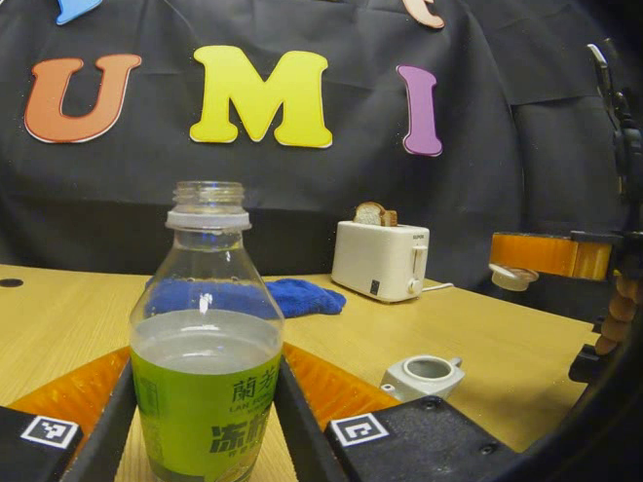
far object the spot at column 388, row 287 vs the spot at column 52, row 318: the spot at column 388, row 287
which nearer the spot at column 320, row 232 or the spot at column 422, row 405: the spot at column 422, row 405
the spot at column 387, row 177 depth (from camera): 78.6 centimetres
